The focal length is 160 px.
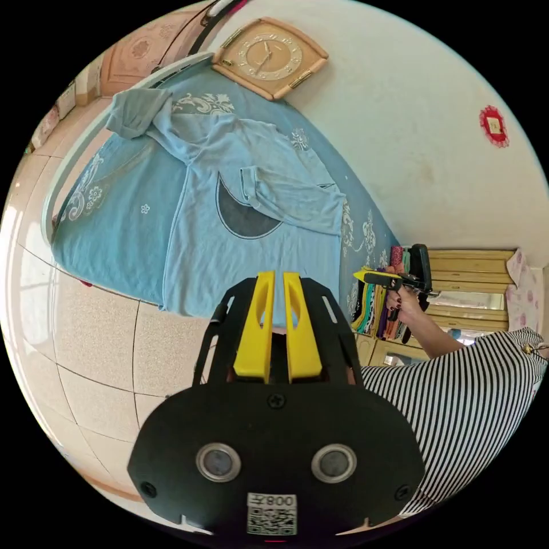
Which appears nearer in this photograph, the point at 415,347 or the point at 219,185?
the point at 219,185

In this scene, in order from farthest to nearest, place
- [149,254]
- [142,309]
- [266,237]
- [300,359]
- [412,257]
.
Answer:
[412,257] > [142,309] > [266,237] > [149,254] > [300,359]

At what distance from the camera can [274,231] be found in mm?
454

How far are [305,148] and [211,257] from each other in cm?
56.3

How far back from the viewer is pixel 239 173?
0.366 meters

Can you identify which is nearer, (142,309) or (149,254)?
(149,254)

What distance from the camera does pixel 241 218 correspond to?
386 mm

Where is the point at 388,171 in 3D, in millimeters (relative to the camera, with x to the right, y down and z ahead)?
(651, -634, 680)

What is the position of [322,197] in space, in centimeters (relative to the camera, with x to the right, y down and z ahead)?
(17.7, -32.7, 57.2)

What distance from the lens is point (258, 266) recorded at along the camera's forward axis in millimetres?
427

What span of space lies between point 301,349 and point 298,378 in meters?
0.013

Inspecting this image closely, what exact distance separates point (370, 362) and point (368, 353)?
0.374ft

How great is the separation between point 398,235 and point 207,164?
166.4 cm

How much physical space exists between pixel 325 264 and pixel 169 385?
105.8cm

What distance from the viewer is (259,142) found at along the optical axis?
1.286 ft

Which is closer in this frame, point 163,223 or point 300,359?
point 300,359

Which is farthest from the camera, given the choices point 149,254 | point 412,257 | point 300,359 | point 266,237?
point 412,257

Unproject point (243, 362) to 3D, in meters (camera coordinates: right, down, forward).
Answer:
(-0.015, 0.036, 0.064)

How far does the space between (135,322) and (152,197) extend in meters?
0.667

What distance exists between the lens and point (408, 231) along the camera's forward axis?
3.792 ft

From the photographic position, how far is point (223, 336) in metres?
0.074

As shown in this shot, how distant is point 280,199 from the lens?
1.455ft

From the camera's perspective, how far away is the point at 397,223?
1106 millimetres
